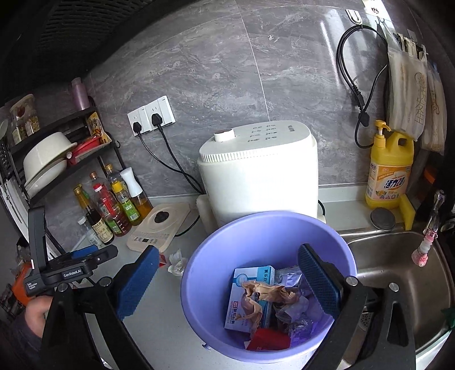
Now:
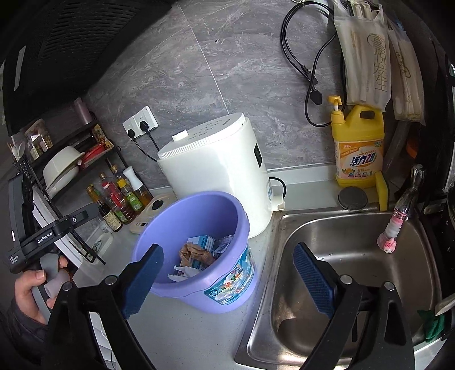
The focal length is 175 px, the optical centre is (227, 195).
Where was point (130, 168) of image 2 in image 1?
[129, 169]
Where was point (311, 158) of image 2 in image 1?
[343, 177]
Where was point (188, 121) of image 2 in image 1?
[217, 121]
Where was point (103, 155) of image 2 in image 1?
[98, 150]
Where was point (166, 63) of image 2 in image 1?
[202, 48]
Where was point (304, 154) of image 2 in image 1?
[338, 173]
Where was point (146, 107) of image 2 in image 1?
[164, 97]
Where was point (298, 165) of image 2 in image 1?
[330, 184]
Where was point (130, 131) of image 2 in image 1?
[136, 124]
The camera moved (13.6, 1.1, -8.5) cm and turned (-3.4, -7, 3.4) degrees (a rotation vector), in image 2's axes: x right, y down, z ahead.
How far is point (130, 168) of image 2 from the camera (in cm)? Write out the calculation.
Same point in image 1: (129, 169)
Lens distortion: too large to triangulate
Depth ≈ 66.4 cm
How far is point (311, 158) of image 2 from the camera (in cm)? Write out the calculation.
Same point in image 1: (343, 177)
Lens distortion: too large to triangulate
Depth ≈ 45.8 cm
